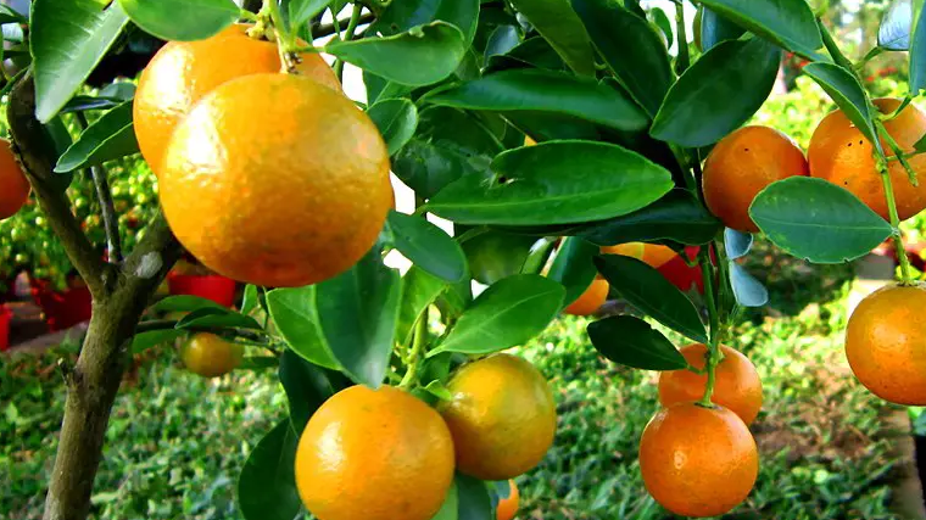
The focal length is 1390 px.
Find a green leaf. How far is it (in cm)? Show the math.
Location: (553, 185)
Edges: (430, 201), (668, 173)
Span in the image = √((668 - 430)² + (201 - 173)²) = 240 px
Physical span ≈ 7.0 cm
Distance from the camera = focal length × physical span / span in the image = 1390 × 7.0 / 240 = 40.5 cm
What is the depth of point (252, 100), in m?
0.330
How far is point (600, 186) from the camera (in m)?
0.405
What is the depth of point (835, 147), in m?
0.456
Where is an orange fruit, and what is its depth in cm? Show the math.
Location: (274, 180)
Edges: (165, 168), (392, 196)
Span in the image = √((392 - 165)² + (196 - 168)²) = 229 px
Physical span ≈ 5.5 cm
Distance from the camera = focal length × physical span / span in the image = 1390 × 5.5 / 229 = 33.4 cm
